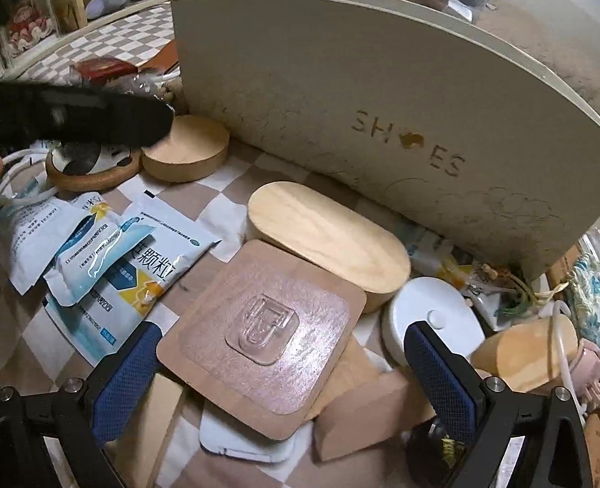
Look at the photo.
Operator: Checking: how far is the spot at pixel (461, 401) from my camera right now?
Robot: 65 millimeters
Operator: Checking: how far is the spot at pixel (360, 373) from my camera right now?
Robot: 118 millimeters
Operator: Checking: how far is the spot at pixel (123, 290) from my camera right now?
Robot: 120 millimeters
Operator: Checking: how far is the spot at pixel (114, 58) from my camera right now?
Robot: 220 millimeters
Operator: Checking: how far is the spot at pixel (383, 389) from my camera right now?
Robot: 107 millimeters
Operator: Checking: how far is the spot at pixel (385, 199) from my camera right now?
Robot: 175 millimeters
